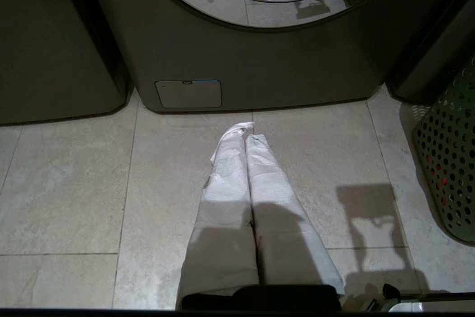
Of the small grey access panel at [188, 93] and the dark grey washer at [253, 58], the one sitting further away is the small grey access panel.
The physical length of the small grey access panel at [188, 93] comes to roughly 16.1 centimetres.
